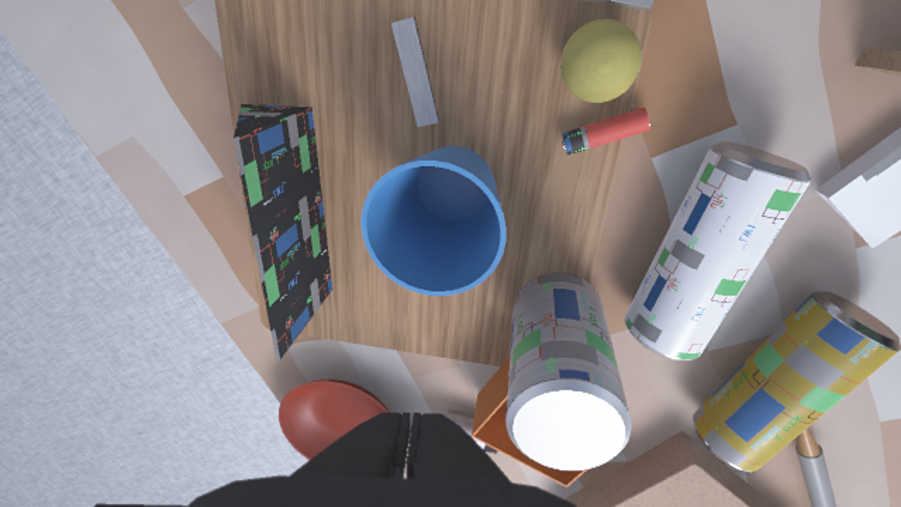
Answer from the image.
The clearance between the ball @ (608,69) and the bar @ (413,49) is 0.081 m.
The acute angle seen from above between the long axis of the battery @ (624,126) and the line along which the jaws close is 21 degrees.
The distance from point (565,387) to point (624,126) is 0.157 m.
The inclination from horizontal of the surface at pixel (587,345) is 90 degrees.
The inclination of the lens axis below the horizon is 62 degrees.
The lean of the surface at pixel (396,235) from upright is 9 degrees.
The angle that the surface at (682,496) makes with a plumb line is 90 degrees.
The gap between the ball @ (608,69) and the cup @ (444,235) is 0.065 m.
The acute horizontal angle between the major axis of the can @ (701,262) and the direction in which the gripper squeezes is 78 degrees.
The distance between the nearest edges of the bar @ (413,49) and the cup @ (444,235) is 0.016 m.
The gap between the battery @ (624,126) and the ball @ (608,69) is 0.016 m.
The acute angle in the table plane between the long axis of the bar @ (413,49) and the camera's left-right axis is 77 degrees.
